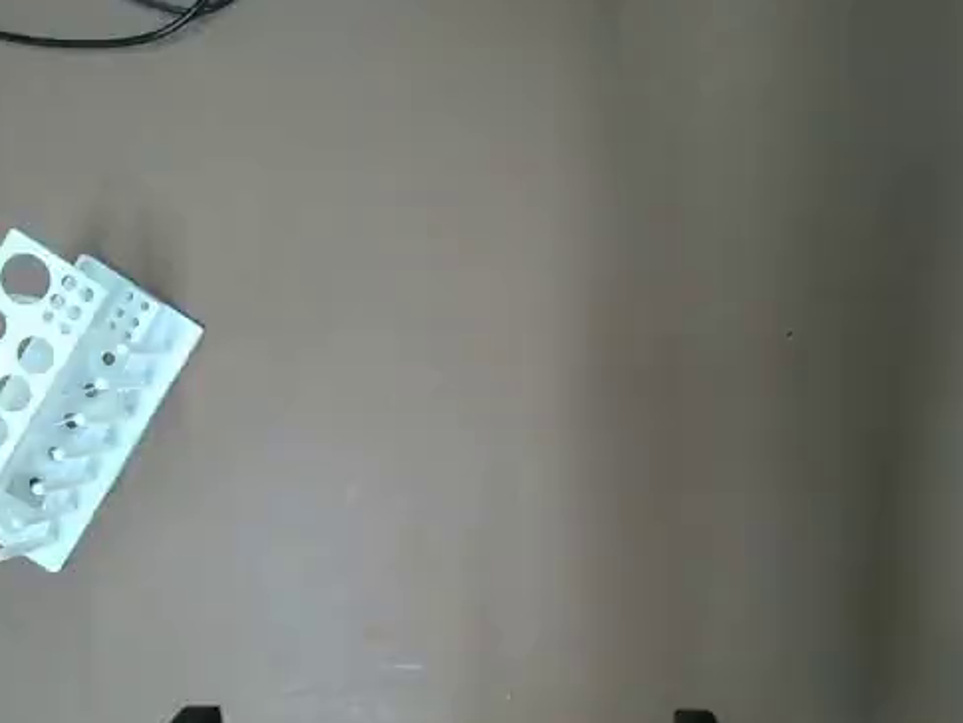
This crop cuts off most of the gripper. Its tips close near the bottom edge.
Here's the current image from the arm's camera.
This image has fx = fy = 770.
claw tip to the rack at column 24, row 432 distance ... 44 cm
